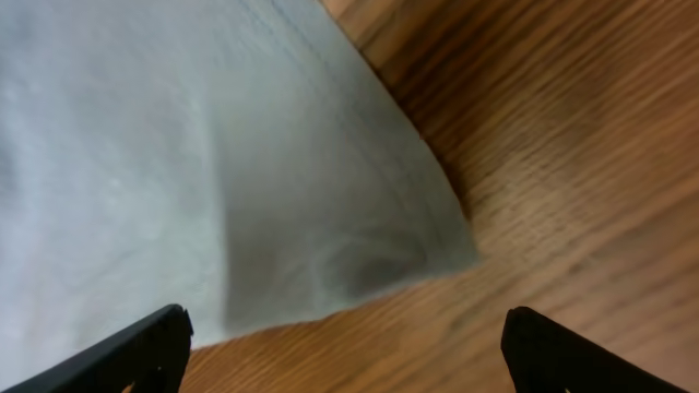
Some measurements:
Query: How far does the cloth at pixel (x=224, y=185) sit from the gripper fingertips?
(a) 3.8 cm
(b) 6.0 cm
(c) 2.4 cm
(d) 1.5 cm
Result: b
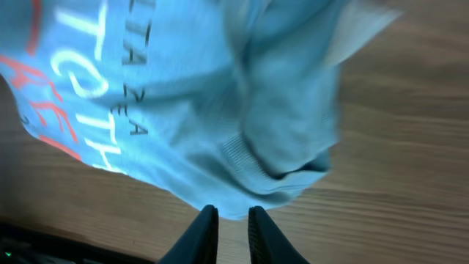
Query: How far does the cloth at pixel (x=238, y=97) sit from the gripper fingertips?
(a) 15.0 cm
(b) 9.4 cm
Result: b
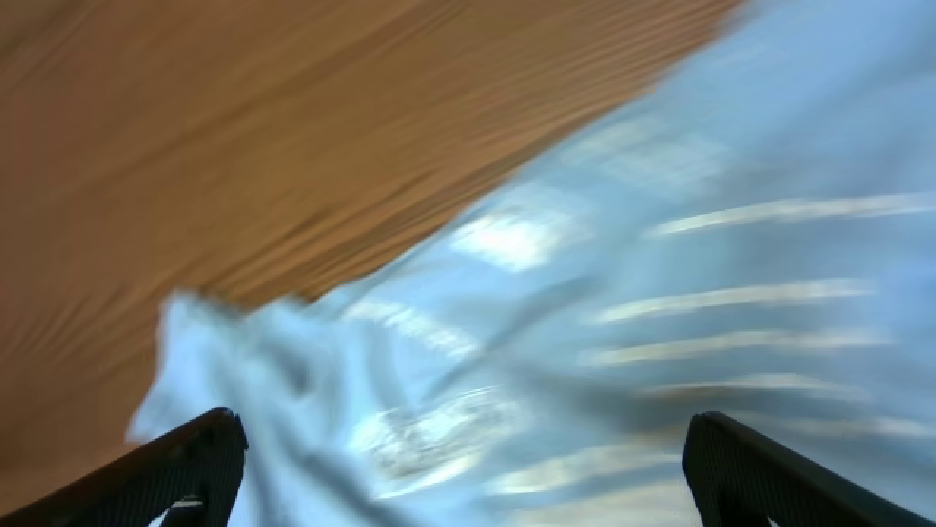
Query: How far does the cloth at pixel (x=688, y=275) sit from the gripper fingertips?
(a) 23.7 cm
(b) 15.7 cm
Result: b
